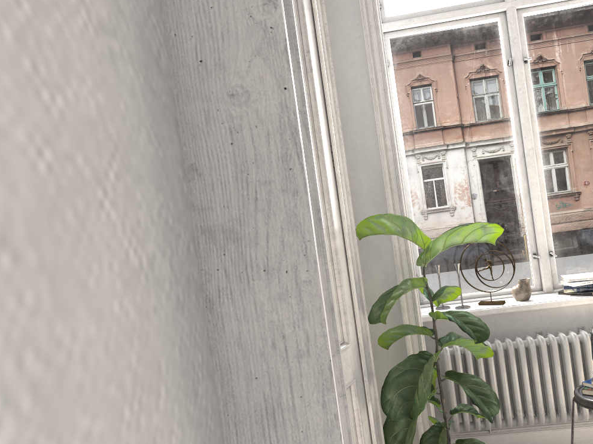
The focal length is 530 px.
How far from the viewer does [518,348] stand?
10.5ft

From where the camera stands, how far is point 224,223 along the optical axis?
9.0 inches

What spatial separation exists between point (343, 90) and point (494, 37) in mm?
1200

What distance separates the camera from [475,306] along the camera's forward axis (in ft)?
11.2

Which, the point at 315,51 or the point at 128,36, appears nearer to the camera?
the point at 128,36

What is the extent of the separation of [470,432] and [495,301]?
86 centimetres

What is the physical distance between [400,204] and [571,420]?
5.51 ft

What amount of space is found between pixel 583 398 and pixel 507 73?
6.80 ft

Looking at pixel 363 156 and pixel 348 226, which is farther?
pixel 363 156

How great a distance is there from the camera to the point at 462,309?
11.1ft

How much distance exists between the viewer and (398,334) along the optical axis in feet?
9.14

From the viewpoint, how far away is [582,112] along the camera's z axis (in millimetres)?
3516

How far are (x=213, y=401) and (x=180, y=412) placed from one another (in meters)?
0.04

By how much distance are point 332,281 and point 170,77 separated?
7.19 feet

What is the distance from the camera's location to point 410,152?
3648mm

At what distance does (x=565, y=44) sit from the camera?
3.52 m

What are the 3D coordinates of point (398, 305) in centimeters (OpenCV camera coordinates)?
(61, 50, 318)

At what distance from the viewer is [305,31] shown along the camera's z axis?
2.40 meters

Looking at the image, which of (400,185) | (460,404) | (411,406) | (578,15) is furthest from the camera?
(578,15)

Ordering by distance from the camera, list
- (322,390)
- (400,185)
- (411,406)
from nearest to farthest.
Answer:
1. (322,390)
2. (411,406)
3. (400,185)

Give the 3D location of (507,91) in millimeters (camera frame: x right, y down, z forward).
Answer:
(1415, -876, 3569)

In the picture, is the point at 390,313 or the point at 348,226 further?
the point at 390,313

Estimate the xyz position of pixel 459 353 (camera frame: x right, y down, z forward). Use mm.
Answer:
(999, 805, 3235)
